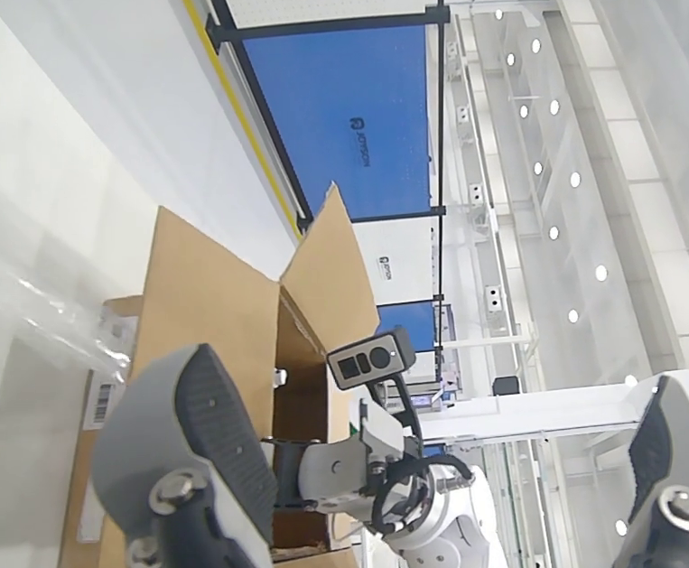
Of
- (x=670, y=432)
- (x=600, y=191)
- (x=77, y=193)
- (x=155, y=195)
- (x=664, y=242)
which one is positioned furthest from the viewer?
(x=600, y=191)

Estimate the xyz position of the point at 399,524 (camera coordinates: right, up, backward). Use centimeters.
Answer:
(3.7, -17.5, -29.2)

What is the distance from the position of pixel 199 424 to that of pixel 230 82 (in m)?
2.780

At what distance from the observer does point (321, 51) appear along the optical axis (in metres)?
2.481

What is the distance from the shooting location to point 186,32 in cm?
217.5

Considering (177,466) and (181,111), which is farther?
(181,111)

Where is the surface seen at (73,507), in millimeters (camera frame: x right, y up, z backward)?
(-210, -171, -347)

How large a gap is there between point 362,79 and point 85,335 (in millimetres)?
2494

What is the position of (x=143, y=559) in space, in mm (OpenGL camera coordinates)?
(-37, -49, -77)

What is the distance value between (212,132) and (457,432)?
4.162m

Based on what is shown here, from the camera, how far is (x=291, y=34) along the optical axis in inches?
95.23

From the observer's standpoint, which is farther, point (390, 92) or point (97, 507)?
point (390, 92)

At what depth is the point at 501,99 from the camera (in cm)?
765.0

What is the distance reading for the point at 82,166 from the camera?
0.438m

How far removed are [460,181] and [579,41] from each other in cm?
250.7

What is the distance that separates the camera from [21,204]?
0.374 meters

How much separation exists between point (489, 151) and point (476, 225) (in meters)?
1.427

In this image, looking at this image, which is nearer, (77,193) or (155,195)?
(77,193)

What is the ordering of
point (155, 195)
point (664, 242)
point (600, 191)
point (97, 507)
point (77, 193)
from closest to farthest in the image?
point (97, 507)
point (77, 193)
point (155, 195)
point (664, 242)
point (600, 191)

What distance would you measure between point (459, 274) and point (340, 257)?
21.388 ft

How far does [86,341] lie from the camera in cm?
41.1

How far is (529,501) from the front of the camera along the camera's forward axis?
5.776 metres

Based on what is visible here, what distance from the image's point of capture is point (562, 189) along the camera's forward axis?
6.526 metres
